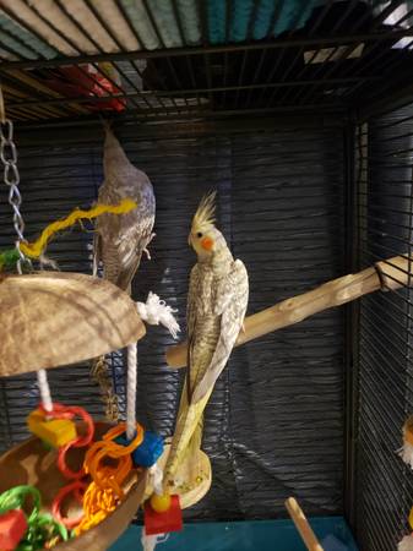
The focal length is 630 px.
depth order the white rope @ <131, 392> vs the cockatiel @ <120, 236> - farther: The cockatiel
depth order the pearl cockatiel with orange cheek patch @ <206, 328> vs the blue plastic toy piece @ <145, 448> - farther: The pearl cockatiel with orange cheek patch
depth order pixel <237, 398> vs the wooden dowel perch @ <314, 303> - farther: Pixel <237, 398>
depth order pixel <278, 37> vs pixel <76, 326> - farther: Pixel <278, 37>
